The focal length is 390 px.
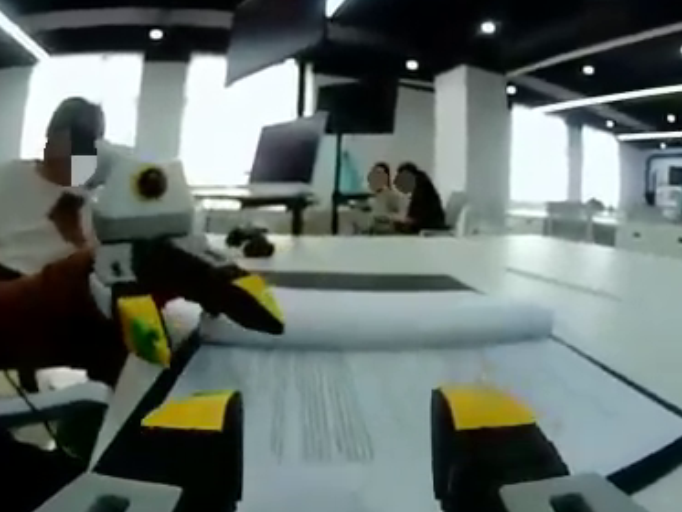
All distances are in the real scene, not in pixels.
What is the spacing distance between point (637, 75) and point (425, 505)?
5763 millimetres

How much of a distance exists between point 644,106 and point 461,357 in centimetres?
667.8

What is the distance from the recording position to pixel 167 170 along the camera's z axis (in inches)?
9.97

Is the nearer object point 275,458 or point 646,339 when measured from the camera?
point 275,458

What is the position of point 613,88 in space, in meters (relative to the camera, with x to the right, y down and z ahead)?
(4.010, -2.307, 4.236)

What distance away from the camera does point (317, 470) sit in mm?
156

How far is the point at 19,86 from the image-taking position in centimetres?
340.1

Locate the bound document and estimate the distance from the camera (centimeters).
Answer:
(377, 392), 23.3 centimeters

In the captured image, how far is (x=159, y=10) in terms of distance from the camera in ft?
10.08

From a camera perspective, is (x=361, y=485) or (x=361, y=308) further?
(x=361, y=308)

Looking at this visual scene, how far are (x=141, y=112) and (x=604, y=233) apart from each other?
504.7 centimetres

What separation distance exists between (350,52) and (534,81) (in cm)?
265.5

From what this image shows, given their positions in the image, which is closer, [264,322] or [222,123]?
[264,322]

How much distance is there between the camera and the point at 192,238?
11.30 inches

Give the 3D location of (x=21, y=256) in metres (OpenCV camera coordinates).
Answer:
(-1.006, 0.036, 0.919)

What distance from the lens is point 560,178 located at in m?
5.15

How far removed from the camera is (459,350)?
301mm

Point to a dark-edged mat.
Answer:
[671, 452]

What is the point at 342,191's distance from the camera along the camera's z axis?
2.22 meters
